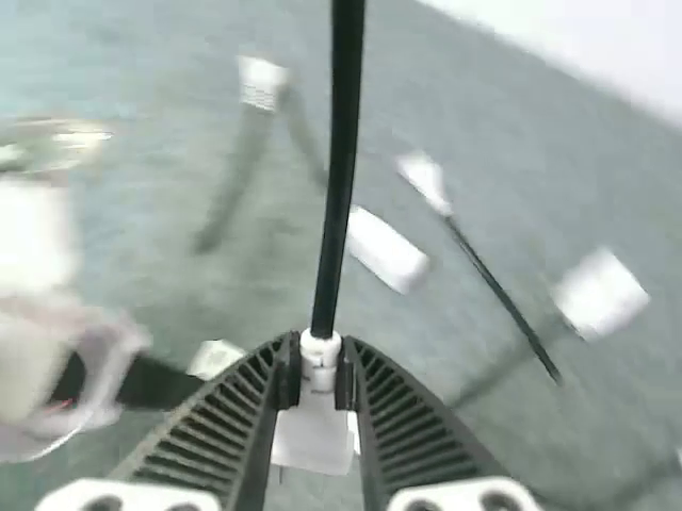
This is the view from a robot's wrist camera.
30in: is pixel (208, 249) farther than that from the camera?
Nope
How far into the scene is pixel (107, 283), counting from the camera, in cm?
29.4cm
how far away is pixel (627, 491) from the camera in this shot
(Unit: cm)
27.4cm
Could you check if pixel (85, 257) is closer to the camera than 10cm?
Nope
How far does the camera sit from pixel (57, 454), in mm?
255mm
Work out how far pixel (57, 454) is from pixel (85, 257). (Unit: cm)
11.4cm
